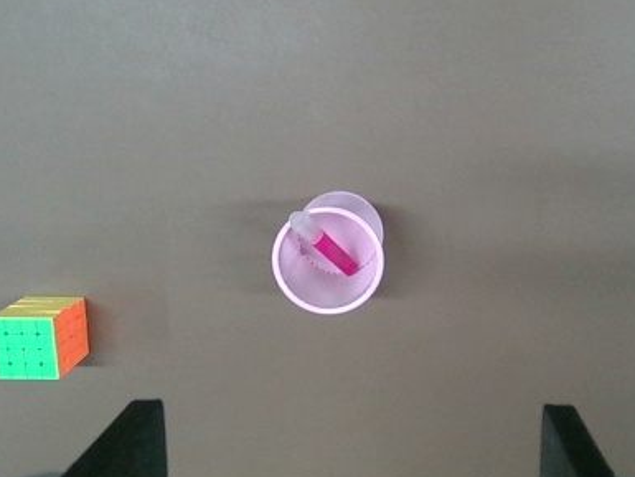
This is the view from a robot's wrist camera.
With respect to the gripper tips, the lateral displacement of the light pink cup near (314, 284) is 0.06 metres left.
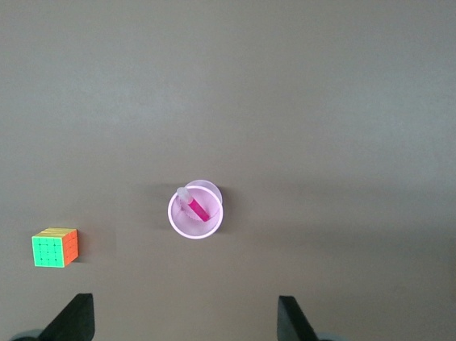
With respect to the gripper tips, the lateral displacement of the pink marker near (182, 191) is 0.03 metres left.
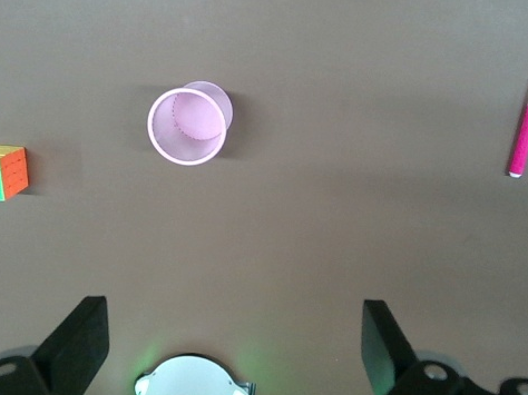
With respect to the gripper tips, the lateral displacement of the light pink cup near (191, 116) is 0.09 metres left.
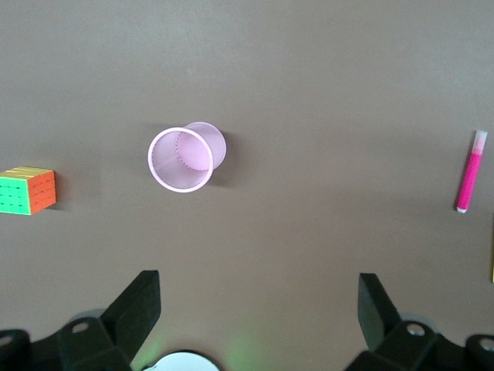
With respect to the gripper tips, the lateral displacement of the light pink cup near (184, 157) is 0.15 metres left.
